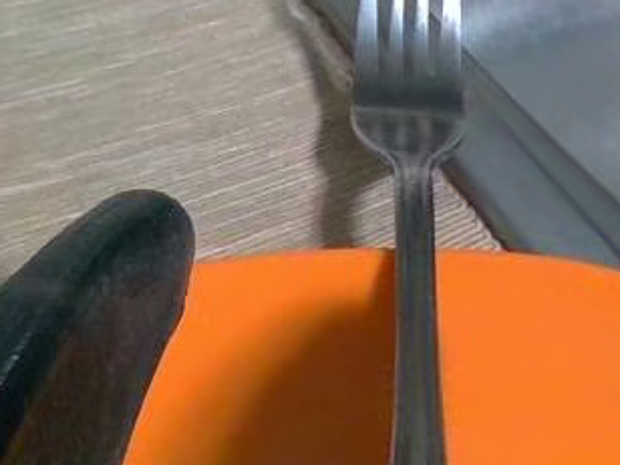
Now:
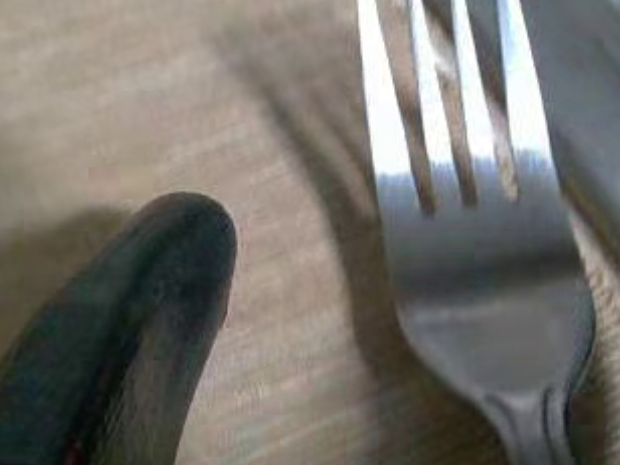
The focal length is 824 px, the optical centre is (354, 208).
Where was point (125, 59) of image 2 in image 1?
[87, 6]
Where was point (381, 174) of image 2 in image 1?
moved
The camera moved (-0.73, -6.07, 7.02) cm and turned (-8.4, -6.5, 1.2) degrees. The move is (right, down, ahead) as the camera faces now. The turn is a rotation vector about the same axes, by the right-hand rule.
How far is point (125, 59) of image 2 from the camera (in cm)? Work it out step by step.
In image 1: (87, 6)
Lens distortion: small
Corrected for the turn = (87, 6) rotated by (8.4, 6.5, -1.2) degrees = (172, -115)
Disparity in y = -115 - 59 = -174 px
Pixels from centre = -115 - 208 = -323 px
Depth = (focal length * move down - pixels from centre * move ahead) / disparity = (824 * (-6.07) - (-323) * 7.02) / (-174) = (-5001.68 - (-2267.46)) / (-174) = -2734.22 / (-174) = 15.7 cm
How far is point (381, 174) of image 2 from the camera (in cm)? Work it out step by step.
In image 1: it moved, so can't triangulate
Depth ≈ 13.2 cm
